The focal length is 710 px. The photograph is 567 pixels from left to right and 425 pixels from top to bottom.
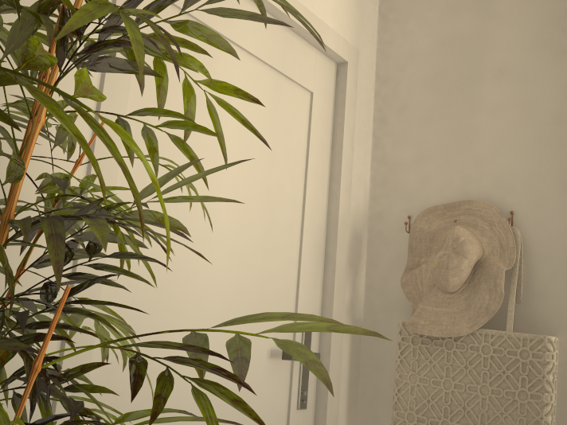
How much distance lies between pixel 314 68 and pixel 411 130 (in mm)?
373

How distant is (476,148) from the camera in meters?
2.03

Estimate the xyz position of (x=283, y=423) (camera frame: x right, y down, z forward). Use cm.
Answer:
(0, 53, 183)

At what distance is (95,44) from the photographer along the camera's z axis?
671 mm

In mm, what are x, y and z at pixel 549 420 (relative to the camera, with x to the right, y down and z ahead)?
(648, 505, 1729)

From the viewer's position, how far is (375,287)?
212cm

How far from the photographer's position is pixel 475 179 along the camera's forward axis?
79.1 inches

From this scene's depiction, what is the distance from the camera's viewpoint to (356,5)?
7.19ft

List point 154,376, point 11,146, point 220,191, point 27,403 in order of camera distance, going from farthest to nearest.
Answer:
point 220,191
point 154,376
point 27,403
point 11,146

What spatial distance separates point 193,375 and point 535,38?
133cm

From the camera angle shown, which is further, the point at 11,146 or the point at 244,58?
the point at 244,58

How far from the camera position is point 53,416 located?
0.69m

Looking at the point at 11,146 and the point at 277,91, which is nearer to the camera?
the point at 11,146

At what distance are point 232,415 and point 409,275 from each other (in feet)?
2.14

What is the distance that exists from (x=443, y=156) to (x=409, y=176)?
0.39 ft

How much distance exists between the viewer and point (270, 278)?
181cm

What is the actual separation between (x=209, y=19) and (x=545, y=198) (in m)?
1.01

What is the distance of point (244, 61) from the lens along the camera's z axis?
1.76 metres

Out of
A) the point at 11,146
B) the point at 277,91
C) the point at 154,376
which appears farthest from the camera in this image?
the point at 277,91

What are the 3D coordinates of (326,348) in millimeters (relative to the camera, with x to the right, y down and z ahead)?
(117, 372, 1958)

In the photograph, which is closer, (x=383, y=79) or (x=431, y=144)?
(x=431, y=144)

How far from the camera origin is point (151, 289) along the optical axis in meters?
1.46

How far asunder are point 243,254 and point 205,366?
1145 mm
